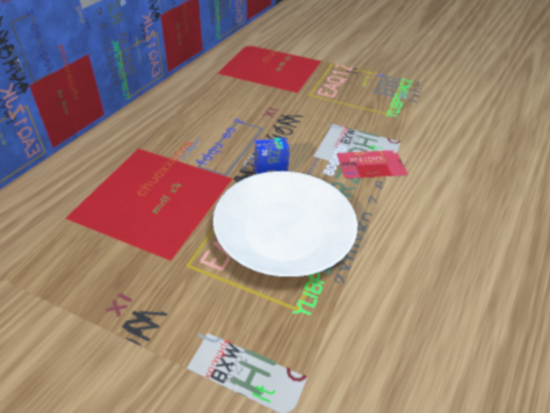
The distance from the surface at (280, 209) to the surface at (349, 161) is 13.8 cm.
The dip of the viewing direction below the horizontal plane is 45 deg.
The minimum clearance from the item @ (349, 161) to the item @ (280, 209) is 5.2 cm.
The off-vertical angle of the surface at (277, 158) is 0 deg.
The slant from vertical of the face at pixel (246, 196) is 57 deg.
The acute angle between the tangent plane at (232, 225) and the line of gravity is 59 deg.
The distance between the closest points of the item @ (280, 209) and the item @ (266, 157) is 0.9 cm.
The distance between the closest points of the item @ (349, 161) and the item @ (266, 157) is 7.5 cm.
